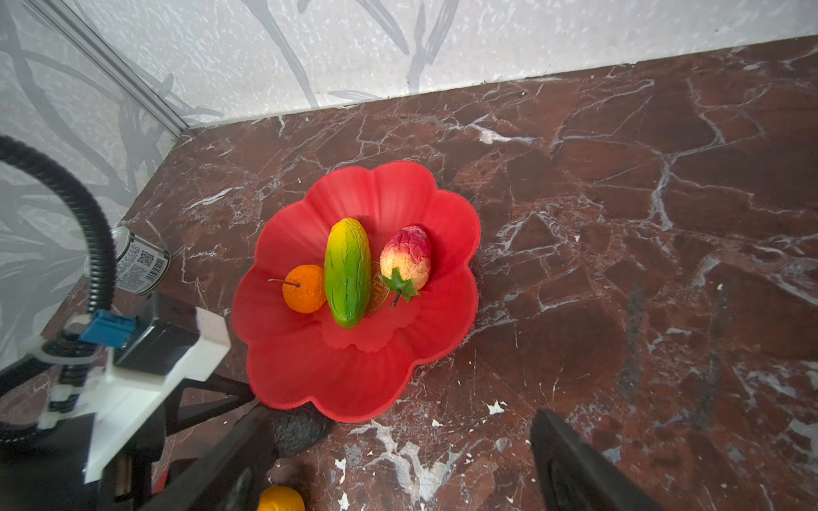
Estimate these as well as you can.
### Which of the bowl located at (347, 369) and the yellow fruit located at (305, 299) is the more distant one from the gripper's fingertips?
yellow fruit

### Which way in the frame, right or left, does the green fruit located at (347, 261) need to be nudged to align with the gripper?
right

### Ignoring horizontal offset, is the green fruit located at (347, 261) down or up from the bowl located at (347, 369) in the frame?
up

